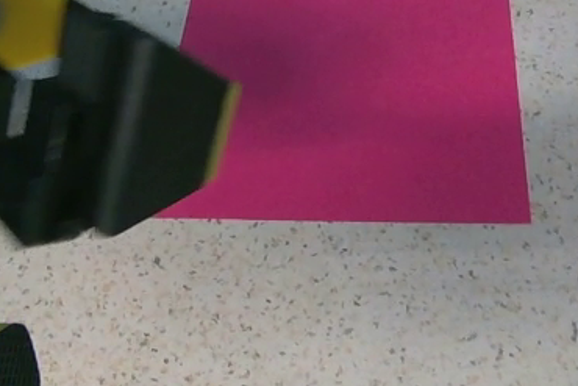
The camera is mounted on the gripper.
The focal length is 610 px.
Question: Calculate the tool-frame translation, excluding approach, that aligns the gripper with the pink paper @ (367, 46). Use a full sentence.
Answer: The sideways and vertical offset from the gripper's axis to the pink paper @ (367, 46) is 2 centimetres to the right and 4 centimetres down.

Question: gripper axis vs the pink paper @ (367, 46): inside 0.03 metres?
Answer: no

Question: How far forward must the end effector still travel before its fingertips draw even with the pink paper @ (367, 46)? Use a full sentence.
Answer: Counting only the direction the gripper points, the pink paper @ (367, 46) is ahead of the jaw tips by 26 centimetres.

